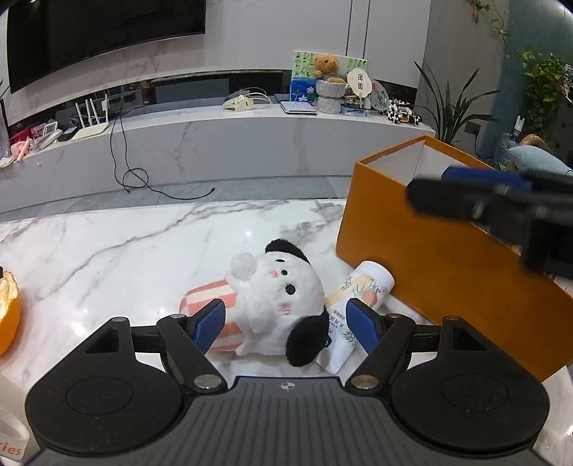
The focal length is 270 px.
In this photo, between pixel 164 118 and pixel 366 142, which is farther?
pixel 366 142

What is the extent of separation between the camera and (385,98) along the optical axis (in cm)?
125.0

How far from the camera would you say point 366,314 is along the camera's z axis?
0.380 feet

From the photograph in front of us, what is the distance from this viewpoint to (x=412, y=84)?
1266 millimetres

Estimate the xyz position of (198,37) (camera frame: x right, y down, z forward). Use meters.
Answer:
(-0.423, -0.961, 0.945)

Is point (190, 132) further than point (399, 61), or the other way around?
point (399, 61)

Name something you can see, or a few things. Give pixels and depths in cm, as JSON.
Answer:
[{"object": "orange box", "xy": [448, 287], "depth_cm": 21.1}, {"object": "white plush dog", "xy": [283, 305], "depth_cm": 15.1}, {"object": "marble table", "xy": [107, 251], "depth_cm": 28.6}, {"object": "TV console", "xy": [215, 136], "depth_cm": 107.1}, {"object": "floral white bottle", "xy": [365, 285], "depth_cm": 24.2}]

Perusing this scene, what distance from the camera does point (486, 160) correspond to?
1662 millimetres

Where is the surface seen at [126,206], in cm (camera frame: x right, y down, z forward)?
(-72.1, -15.2, 103.8)

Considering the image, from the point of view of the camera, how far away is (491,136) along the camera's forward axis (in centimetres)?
152.0

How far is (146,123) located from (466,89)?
189.7 centimetres

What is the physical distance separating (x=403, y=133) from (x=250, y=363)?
53.18 inches

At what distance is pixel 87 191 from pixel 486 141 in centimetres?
266.6

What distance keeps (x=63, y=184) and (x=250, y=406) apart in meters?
1.521

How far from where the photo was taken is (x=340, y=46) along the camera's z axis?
3.574 feet

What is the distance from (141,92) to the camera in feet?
3.456

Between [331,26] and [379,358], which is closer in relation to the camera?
[379,358]

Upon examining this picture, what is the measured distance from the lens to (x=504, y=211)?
0.069 metres
